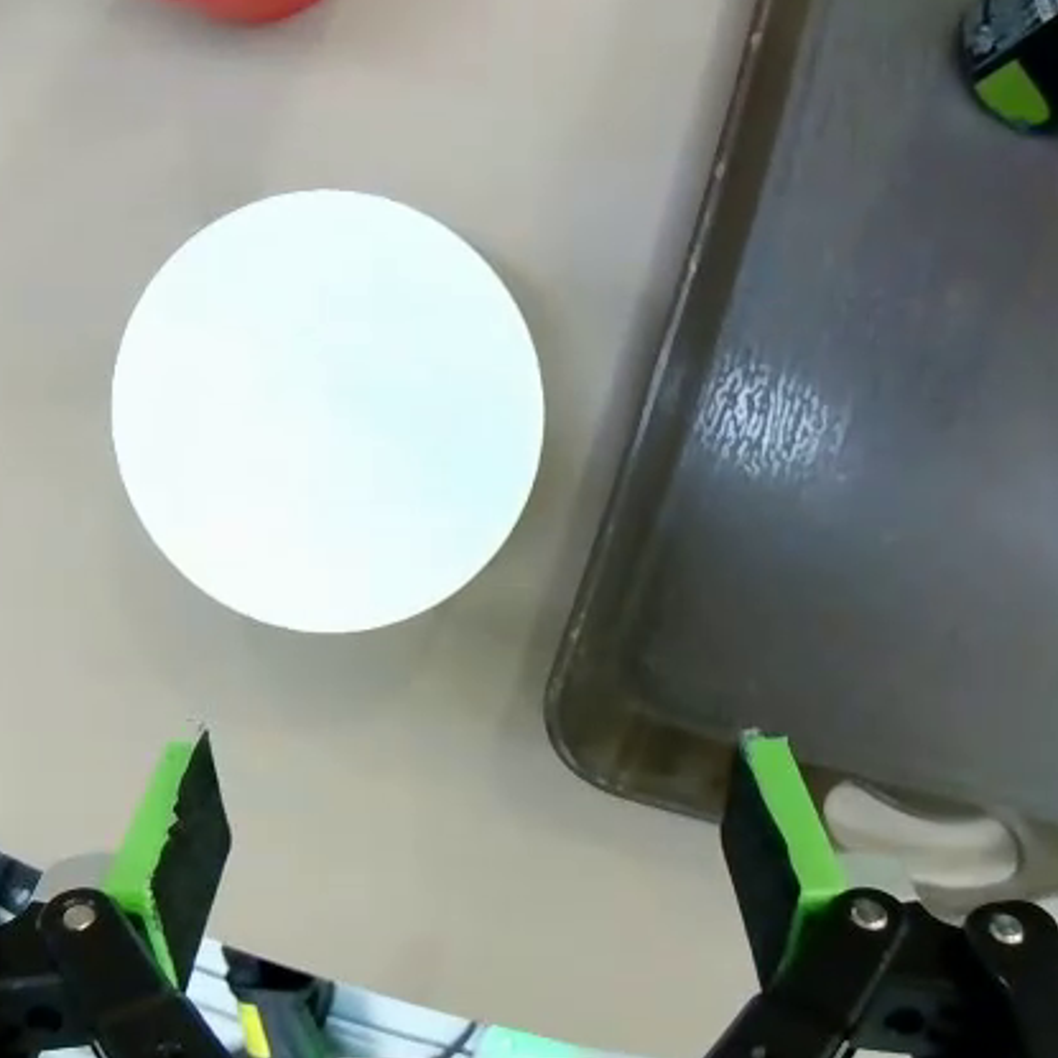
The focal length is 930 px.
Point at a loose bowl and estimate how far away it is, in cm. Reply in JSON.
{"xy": [327, 411], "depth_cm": 22.7}
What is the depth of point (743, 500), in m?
0.269
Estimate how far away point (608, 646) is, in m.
0.277
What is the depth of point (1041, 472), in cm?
25.8
